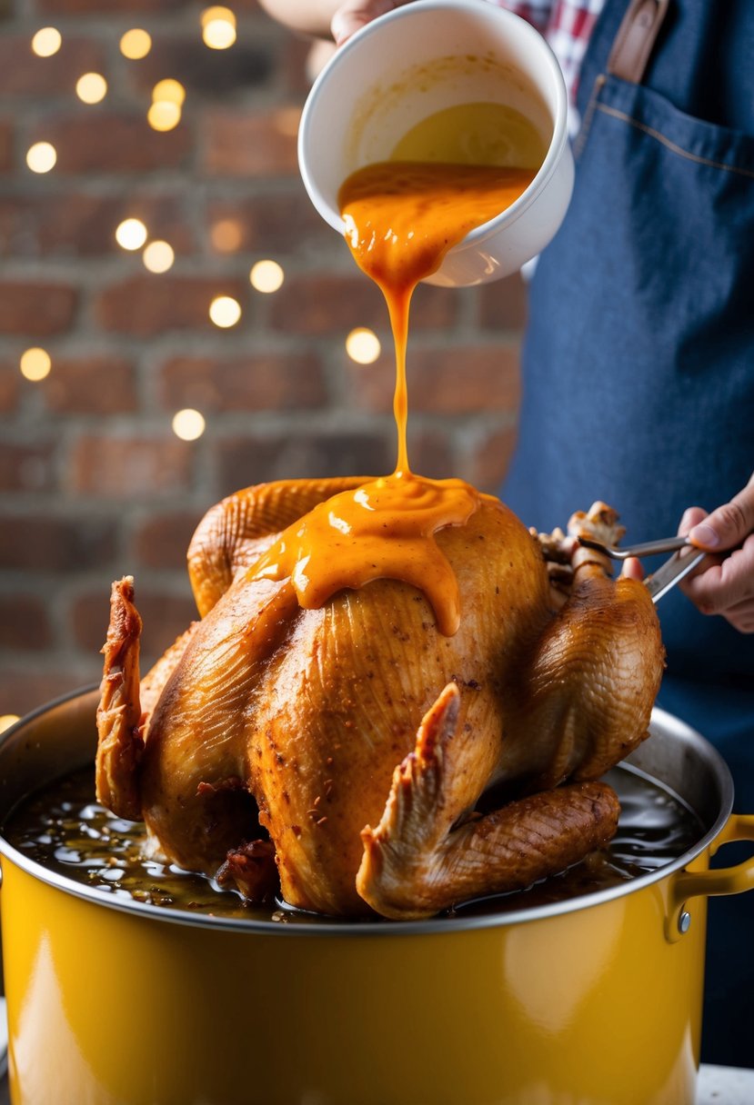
[request] Would you mind estimating how wide the metal tongs at pixel (x=652, y=548) is in mm? Answer in JSON.
[reply] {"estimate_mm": 38}
[request] Do you know how wide the roasted turkey is in mm? Answer in JSON.
[reply] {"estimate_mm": 304}
[request] Estimate the real-world distance between the roasted turkey at pixel (x=384, y=712) and the metal tongs at pixel (x=652, y=548). Report lengths in mm. Answer in JSON.
[reply] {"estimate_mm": 232}
[request] what is distance of the roasted turkey to the camera
Report lengths in mm. Answer in JSON.
[reply] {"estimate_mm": 976}
